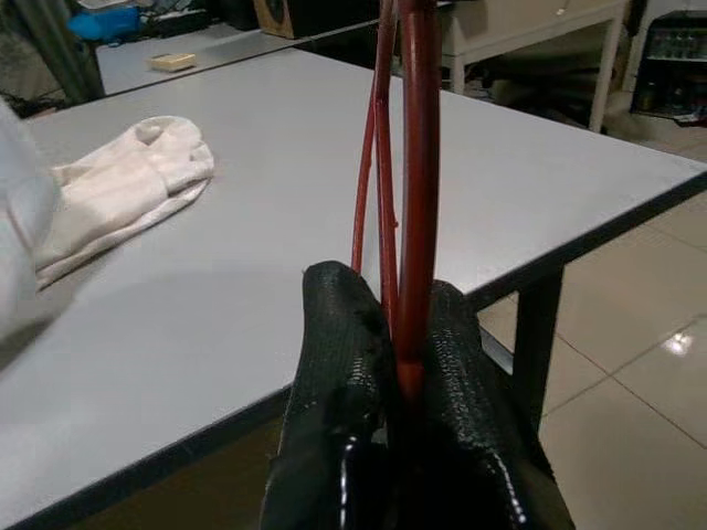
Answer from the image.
(1) camera to point (104, 288) distance pls
In centimeters, please.
Solution: 27.6
(2) Quick one: depth of point (112, 442)? In centimeters, please.
Solution: 18.7
(3) dist point (482, 360) to point (123, 210)? In centimeters, please.
Solution: 32.1
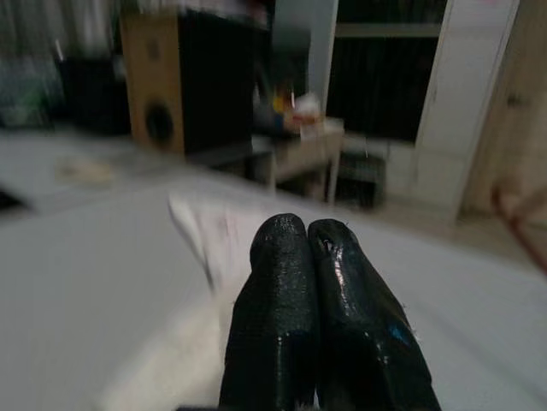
(4) camera to point (236, 325) distance pls
In centimeters, please.
Solution: 6.3
(5) Quick one: depth of point (144, 99)? In centimeters, please.
Solution: 87.2
(6) dist point (124, 91) to point (355, 258)? In centimeters, please.
Solution: 102.2
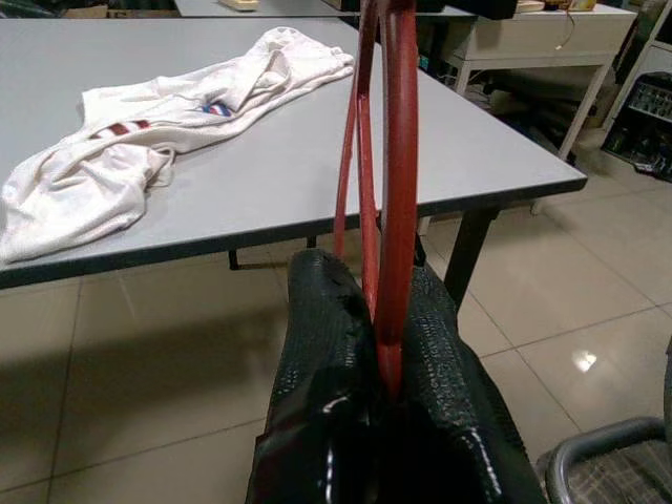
(7) camera to point (35, 211) distance pls
In centimeters, please.
Solution: 31.1
(8) Quick one: depth of point (186, 412)? In centimeters, please.
Solution: 93.4
(9) dist point (191, 459) to point (35, 211)? In centimeters, please.
Solution: 71.9
